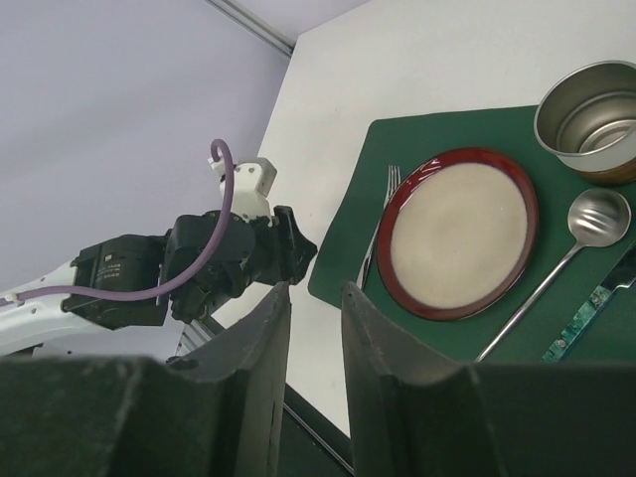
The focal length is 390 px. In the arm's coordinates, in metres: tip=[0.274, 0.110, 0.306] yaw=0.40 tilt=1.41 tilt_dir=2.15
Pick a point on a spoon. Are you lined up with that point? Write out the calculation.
Spoon: pixel (599, 216)
Going straight down, the gripper lands at: (577, 364)
Offset right in the image ≈ 0.053 m
Offset up in the image ≈ 0.111 m
Image right, in the arm's axes = (cos(yaw), sin(yaw)) = (cos(0.40), sin(0.40)) = (0.921, 0.389)
Image up, in the arm's axes = (-sin(yaw), cos(yaw)) = (-0.389, 0.921)
Move = offset right × image right + offset up × image up = 0.053 × (0.921, 0.389) + 0.111 × (-0.389, 0.921) = (0.006, 0.123) m
Goal = tip + move = (0.274, 0.110) + (0.006, 0.123) = (0.280, 0.233) m
Distance to move = √(0.006² + 0.123²) = 0.123 m
Lined up (within 0.02 m)? 0.123 ≥ 0.02, so no
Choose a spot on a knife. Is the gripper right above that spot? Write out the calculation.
Knife: pixel (621, 277)
Going straight down, the gripper lands at: (577, 364)
Offset right in the image ≈ 0.049 m
Offset up in the image ≈ 0.063 m
Image right, in the arm's axes = (cos(yaw), sin(yaw)) = (cos(0.40), sin(0.40)) = (0.921, 0.389)
Image up, in the arm's axes = (-sin(yaw), cos(yaw)) = (-0.389, 0.921)
Move = offset right × image right + offset up × image up = 0.049 × (0.921, 0.389) + 0.063 × (-0.389, 0.921) = (0.021, 0.077) m
Goal = tip + move = (0.274, 0.110) + (0.021, 0.077) = (0.295, 0.187) m
Distance to move = √(0.021² + 0.077²) = 0.080 m
Lined up (within 0.02 m)? 0.080 ≥ 0.02, so no
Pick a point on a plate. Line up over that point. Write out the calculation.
Plate: pixel (460, 223)
Going straight down, the gripper lands at: (577, 364)
Offset right in the image ≈ -0.075 m
Offset up in the image ≈ 0.161 m
Image right, in the arm's axes = (cos(yaw), sin(yaw)) = (cos(0.40), sin(0.40)) = (0.921, 0.389)
Image up, in the arm's axes = (-sin(yaw), cos(yaw)) = (-0.389, 0.921)
Move = offset right × image right + offset up × image up = -0.075 × (0.921, 0.389) + 0.161 × (-0.389, 0.921) = (-0.132, 0.119) m
Goal = tip + move = (0.274, 0.110) + (-0.132, 0.119) = (0.142, 0.229) m
Distance to move = √((-0.132)² + 0.119²) = 0.178 m
Lined up already (within 0.02 m)? 0.178 ≥ 0.02, so no
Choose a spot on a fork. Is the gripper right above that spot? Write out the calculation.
Fork: pixel (394, 179)
Going straight down, the gripper lands at: (577, 364)
Offset right in the image ≈ -0.163 m
Offset up in the image ≈ 0.269 m
Image right, in the arm's axes = (cos(yaw), sin(yaw)) = (cos(0.40), sin(0.40)) = (0.921, 0.389)
Image up, in the arm's axes = (-sin(yaw), cos(yaw)) = (-0.389, 0.921)
Move = offset right × image right + offset up × image up = -0.163 × (0.921, 0.389) + 0.269 × (-0.389, 0.921) = (-0.255, 0.184) m
Goal = tip + move = (0.274, 0.110) + (-0.255, 0.184) = (0.019, 0.294) m
Distance to move = √((-0.255)² + 0.184²) = 0.314 m
Lined up (within 0.02 m)? 0.314 ≥ 0.02, so no
